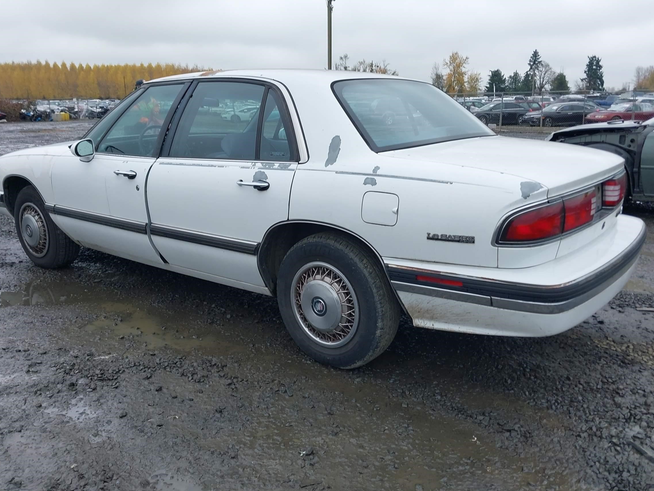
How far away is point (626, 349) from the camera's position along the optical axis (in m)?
3.38

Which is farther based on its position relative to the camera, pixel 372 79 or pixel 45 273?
pixel 45 273

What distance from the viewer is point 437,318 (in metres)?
2.79

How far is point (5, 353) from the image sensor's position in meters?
3.48

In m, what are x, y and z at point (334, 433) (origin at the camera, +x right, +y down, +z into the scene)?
(0.03, 0.85, 2.64)

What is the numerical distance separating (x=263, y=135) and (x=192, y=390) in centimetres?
145

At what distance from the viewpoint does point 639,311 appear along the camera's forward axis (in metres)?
3.95

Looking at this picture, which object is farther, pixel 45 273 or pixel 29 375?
pixel 45 273

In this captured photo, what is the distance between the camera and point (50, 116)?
142 ft

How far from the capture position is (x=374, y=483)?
2305 mm

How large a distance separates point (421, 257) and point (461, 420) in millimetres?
781

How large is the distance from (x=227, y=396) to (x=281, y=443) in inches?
19.9

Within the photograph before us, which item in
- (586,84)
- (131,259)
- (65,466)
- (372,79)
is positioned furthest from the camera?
(586,84)

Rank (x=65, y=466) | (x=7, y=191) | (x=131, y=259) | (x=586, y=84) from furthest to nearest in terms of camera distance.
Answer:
(x=586, y=84), (x=7, y=191), (x=131, y=259), (x=65, y=466)

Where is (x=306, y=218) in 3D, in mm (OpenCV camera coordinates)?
(-104, -141, 3004)

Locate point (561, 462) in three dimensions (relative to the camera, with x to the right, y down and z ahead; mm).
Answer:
(965, 891, 2402)

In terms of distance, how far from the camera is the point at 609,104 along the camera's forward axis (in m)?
28.2

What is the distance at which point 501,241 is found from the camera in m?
2.49

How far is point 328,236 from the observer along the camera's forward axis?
3.02 m

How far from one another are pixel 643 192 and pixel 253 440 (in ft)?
19.0

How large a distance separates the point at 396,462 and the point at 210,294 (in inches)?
93.0

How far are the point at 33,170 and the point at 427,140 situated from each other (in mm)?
3239

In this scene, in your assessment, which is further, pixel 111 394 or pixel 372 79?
pixel 372 79
